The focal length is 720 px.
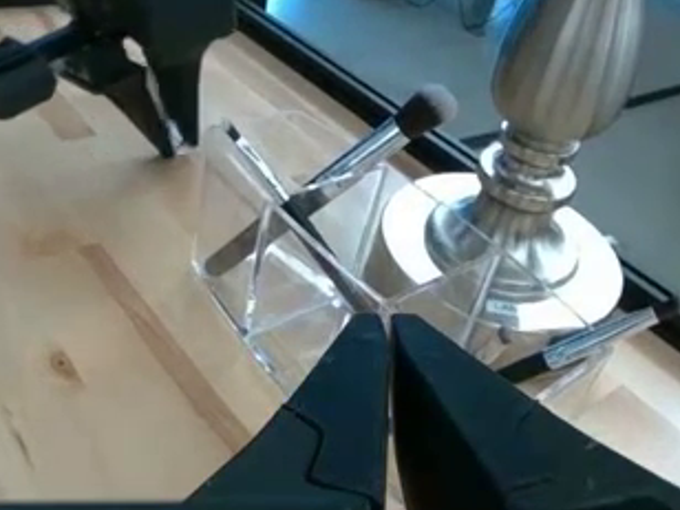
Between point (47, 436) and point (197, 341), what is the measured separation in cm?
7.7

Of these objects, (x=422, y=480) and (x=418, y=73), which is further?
(x=418, y=73)

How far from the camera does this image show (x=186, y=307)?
0.342 meters

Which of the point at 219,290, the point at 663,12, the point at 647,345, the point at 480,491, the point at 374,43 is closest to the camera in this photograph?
the point at 480,491

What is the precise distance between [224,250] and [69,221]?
0.297 feet

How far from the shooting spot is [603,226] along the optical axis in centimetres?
216.3

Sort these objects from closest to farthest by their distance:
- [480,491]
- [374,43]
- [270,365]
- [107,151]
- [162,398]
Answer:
[480,491], [162,398], [270,365], [107,151], [374,43]

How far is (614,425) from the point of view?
0.338 m

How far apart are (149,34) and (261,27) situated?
291 mm

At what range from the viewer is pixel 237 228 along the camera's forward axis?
33.5 cm

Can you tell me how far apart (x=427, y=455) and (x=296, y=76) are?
1.684 feet

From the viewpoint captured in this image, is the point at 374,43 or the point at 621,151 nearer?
the point at 621,151

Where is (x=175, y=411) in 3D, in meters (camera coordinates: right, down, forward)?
(-0.067, 0.064, 0.295)

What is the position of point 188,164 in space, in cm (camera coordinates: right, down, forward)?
(-9.3, -5.6, 43.8)

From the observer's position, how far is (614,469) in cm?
6.3

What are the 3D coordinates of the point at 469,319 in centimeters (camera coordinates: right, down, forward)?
(5.7, 2.8, 32.3)

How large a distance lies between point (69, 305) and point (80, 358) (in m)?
0.033

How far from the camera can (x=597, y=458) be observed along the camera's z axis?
0.065 metres

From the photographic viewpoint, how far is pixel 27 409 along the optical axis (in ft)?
0.922

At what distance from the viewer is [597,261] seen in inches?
14.56

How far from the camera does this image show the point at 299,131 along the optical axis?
1.636ft

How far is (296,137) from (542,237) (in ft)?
0.664

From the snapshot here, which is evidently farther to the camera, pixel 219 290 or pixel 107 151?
pixel 107 151
